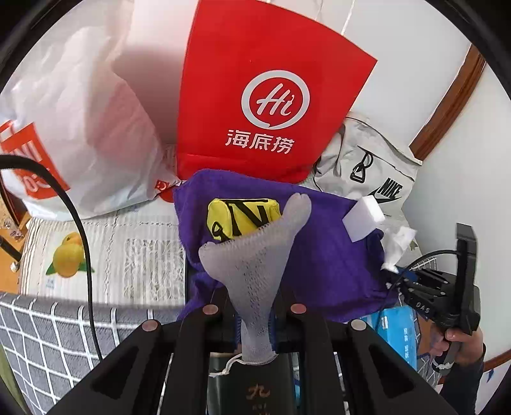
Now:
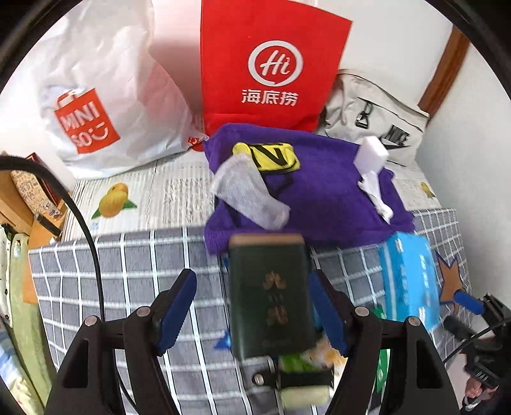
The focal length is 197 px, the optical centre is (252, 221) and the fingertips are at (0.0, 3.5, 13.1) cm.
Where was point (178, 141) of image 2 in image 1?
[142, 190]
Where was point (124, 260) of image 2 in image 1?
[85, 339]
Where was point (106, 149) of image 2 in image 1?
[55, 198]
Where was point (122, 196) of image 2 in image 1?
[77, 252]
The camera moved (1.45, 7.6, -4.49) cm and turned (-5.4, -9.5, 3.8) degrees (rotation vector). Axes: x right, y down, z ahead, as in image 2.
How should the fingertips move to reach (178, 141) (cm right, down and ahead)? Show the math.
Match in image 1: (142, 190)
Lens distortion: too large to triangulate
Depth by eye ≈ 28.6 cm
Right of the camera ≈ -12.2 cm
Down from the camera ≈ -13.1 cm
Offset = (right, down, depth) − fingertips = (-12.2, -13.1, 28.6) − (0.0, 3.5, 13.1) = (-12.2, -16.6, 15.5) cm
Between the fingers? no
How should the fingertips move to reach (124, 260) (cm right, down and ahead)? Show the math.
Match in image 1: (85, 339)
Lens distortion: too large to triangulate
Depth by eye ≈ 20.7 cm
Right of the camera ≈ -16.2 cm
Down from the camera ≈ 4.8 cm
Offset = (right, down, depth) − fingertips = (-16.2, 4.8, 20.7) − (0.0, 3.5, 13.1) = (-16.2, 1.3, 7.6) cm
Between the fingers? no
